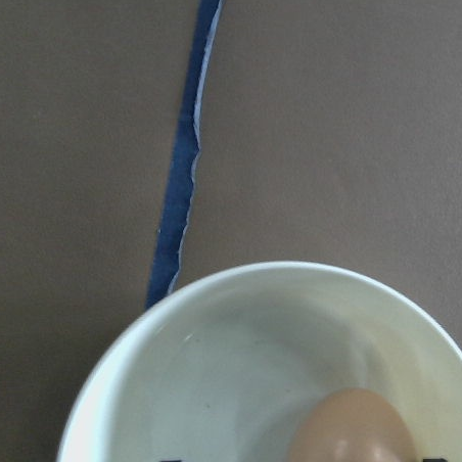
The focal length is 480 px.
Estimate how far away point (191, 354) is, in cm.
16.3
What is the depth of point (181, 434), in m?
0.162
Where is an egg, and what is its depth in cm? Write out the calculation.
Pixel: (355, 425)
Edges: (299, 425), (405, 425)
Size in pixels = 405 - 299 = 106 px
Actual size ~ 3.6 cm
Depth = focal length * actual size / size in pixels = 480 * 3.6 / 106 = 16.3 cm
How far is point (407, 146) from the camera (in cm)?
18.4
